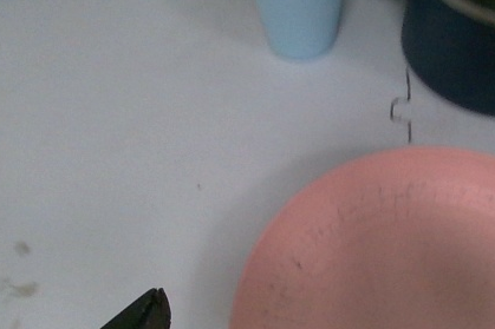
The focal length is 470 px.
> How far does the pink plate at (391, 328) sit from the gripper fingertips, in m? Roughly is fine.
That's about 0.18 m.
